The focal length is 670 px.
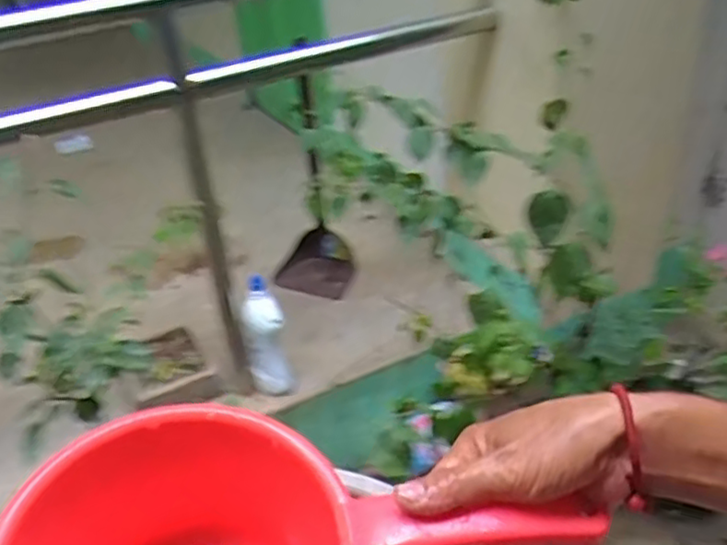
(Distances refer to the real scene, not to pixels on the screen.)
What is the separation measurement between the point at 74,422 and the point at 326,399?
27.68 inches

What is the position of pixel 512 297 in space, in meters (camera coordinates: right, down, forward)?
(0.301, 0.051, 1.374)

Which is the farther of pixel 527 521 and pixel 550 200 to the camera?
pixel 550 200

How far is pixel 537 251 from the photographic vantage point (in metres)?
1.227

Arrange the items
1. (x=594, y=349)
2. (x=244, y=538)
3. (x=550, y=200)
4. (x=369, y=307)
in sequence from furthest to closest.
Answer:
(x=369, y=307) → (x=594, y=349) → (x=550, y=200) → (x=244, y=538)

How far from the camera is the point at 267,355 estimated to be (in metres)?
1.529

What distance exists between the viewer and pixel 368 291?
2.022 meters

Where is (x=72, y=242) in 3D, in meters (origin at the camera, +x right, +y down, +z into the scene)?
(-1.006, -0.104, 2.281)

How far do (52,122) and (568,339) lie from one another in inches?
38.77

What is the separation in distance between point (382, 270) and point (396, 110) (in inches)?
36.09

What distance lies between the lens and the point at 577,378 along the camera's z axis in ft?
4.309

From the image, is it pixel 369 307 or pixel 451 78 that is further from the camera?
pixel 369 307

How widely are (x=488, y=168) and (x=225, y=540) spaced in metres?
0.919

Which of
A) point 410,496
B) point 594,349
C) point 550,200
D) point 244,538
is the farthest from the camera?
point 594,349

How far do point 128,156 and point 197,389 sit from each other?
1149 millimetres

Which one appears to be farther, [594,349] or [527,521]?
[594,349]

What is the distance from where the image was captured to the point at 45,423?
1024 millimetres

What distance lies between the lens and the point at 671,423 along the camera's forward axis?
33.9 centimetres

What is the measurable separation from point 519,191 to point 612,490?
0.972 metres

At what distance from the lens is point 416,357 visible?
5.284ft

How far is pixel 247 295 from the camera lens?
4.780ft

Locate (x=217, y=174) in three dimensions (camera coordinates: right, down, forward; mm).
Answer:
(-525, -354, 2406)

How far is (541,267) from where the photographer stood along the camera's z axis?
4.143 ft
